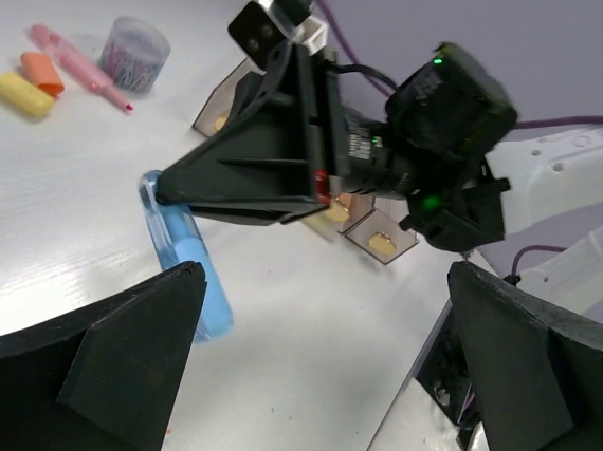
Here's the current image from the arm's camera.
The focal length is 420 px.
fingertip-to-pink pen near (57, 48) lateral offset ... 28 centimetres left
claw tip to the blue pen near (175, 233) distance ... 8 centimetres
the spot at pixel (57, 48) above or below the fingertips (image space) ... above
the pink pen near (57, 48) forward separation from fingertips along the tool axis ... 31 centimetres
